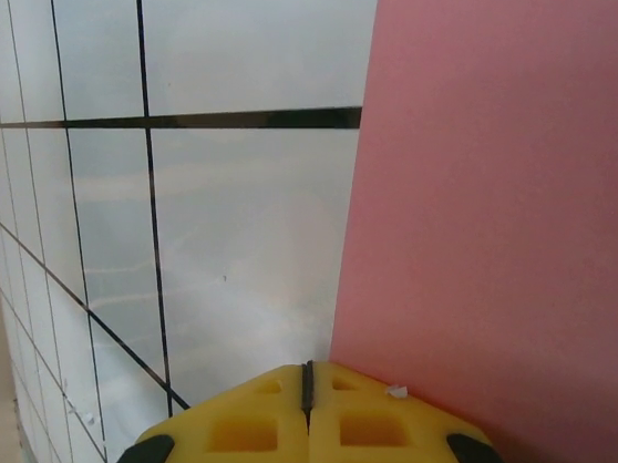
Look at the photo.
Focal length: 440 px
How far is point (596, 432) from me, looking through this camera? -> Approx. 0.057 metres
Tell me how far into the scene point (74, 415) sits, measured from the camera. -> Approx. 0.312 metres
If you measured straight from point (596, 432) to point (74, 415) with a ruler, what would you get? -> Approx. 0.346 metres
nearer the camera? point (391, 167) or point (184, 194) -> Point (391, 167)
Calculate the distance from point (147, 380) to point (184, 194). -> Approx. 0.095 metres
